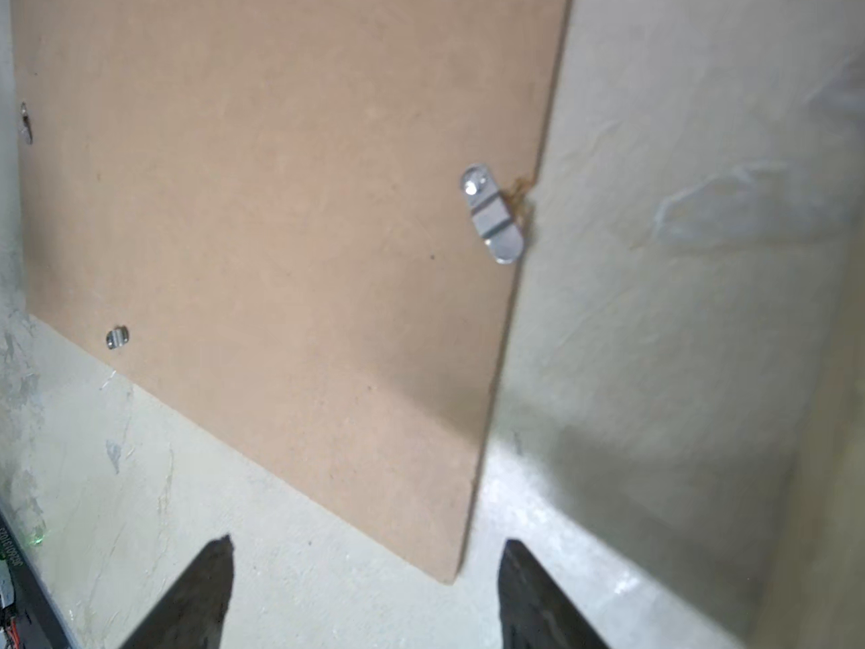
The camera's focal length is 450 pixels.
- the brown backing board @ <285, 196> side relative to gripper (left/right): left
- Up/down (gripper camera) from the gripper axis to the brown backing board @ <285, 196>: up
